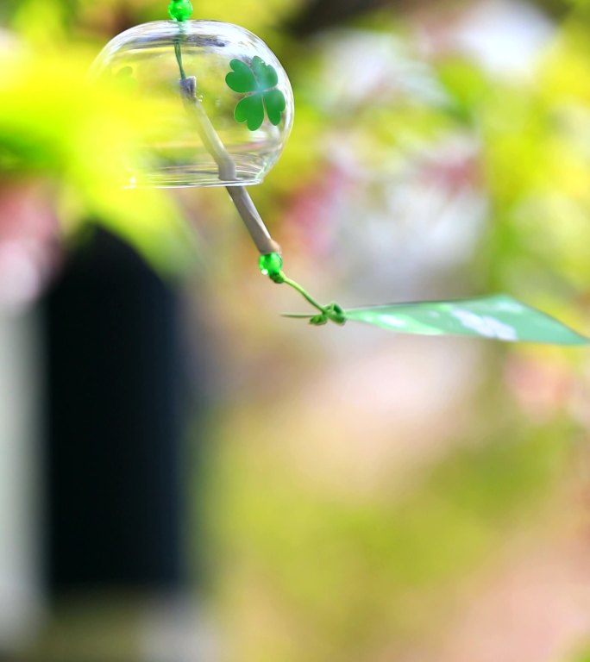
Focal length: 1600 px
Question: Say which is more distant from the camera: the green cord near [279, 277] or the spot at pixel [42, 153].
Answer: spot at pixel [42, 153]

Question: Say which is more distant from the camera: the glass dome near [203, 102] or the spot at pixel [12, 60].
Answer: spot at pixel [12, 60]

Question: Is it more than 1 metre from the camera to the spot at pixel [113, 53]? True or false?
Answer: false

